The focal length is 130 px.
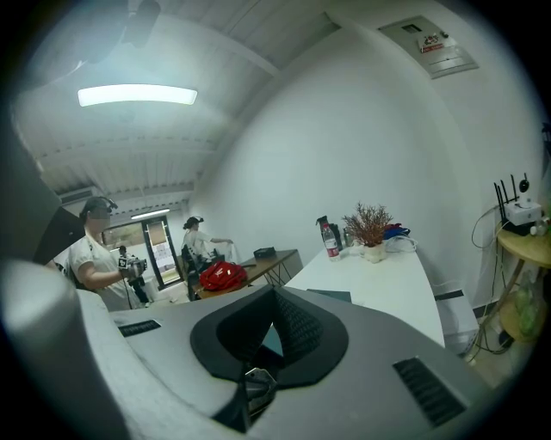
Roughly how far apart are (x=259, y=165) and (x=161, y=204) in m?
4.968

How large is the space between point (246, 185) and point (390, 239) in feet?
6.227

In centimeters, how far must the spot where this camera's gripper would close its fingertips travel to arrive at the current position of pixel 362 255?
78.6

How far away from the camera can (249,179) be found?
6.317 ft

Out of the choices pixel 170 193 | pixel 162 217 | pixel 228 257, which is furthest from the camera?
pixel 162 217

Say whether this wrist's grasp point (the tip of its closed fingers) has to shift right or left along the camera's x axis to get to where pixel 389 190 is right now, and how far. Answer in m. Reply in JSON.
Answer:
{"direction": "right", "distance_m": 0.951}

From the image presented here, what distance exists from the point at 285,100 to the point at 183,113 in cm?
165.7

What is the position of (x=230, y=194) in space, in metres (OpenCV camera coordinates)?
(-0.798, -0.496, 2.363)

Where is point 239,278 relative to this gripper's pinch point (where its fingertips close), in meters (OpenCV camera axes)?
(-0.268, 0.427, 0.916)

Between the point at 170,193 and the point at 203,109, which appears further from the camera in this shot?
the point at 170,193

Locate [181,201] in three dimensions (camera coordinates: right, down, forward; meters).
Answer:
(-3.825, -0.813, 4.778)

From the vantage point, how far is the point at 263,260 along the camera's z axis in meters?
1.480

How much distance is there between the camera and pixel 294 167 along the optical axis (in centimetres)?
138.2

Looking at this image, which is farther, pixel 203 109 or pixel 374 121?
pixel 203 109

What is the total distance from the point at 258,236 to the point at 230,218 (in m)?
0.843

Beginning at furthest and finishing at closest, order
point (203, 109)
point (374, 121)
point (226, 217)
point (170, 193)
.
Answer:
1. point (170, 193)
2. point (226, 217)
3. point (203, 109)
4. point (374, 121)

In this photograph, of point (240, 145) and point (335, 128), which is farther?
point (240, 145)

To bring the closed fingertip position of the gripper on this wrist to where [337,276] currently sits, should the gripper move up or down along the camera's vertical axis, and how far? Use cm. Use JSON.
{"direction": "down", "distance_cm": 22.9}

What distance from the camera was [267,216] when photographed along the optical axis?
1800 millimetres

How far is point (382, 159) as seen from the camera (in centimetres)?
81.7

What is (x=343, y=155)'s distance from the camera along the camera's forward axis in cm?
102.5

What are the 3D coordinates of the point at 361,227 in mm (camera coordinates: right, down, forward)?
(428, 31, 559)

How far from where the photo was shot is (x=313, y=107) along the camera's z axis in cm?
108.6

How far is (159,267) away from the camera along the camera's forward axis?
156.00 inches

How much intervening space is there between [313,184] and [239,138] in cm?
154.4

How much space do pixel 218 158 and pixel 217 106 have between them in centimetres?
106.1

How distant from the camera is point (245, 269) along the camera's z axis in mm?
1341
